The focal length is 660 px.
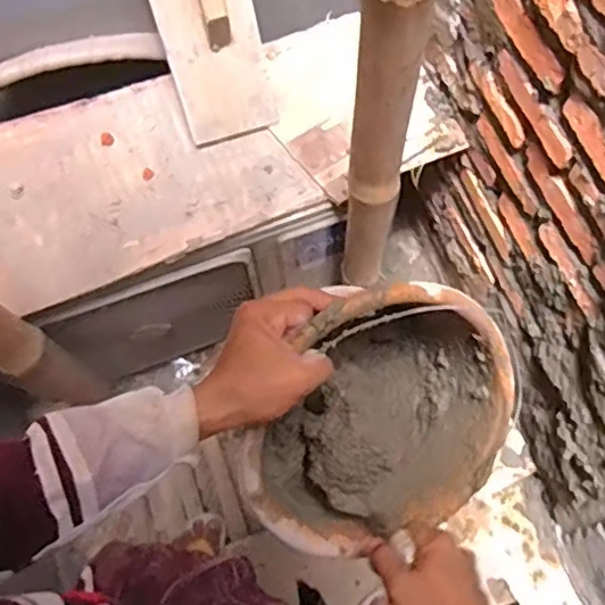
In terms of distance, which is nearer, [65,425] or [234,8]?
[65,425]

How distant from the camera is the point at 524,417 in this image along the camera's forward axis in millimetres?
1263

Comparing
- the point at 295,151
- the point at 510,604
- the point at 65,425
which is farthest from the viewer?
the point at 510,604

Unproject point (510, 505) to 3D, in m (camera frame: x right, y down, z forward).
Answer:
(0.417, 0.397, 1.330)

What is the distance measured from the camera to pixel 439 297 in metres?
0.548

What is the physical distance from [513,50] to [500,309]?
540 millimetres

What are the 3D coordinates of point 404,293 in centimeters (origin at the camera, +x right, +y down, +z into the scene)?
(8.6, -0.9, 54.7)

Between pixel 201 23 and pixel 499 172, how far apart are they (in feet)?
1.675

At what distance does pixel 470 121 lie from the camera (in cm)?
103.9

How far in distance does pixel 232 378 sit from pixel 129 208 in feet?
2.070

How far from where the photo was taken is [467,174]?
3.768 feet

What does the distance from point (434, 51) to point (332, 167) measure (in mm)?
260

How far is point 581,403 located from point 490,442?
471 millimetres

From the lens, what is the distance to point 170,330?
1329 millimetres

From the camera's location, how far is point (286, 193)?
106.2cm

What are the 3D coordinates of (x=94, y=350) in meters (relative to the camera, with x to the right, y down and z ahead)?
(-0.367, 0.080, 1.244)

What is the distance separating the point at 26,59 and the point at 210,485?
857 millimetres

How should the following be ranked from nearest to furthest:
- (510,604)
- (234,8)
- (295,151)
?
(234,8) < (295,151) < (510,604)

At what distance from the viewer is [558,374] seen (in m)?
1.057

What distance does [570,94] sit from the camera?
76.6 cm

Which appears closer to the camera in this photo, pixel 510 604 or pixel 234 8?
pixel 234 8

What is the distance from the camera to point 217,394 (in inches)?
19.89

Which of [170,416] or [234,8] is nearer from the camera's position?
[170,416]
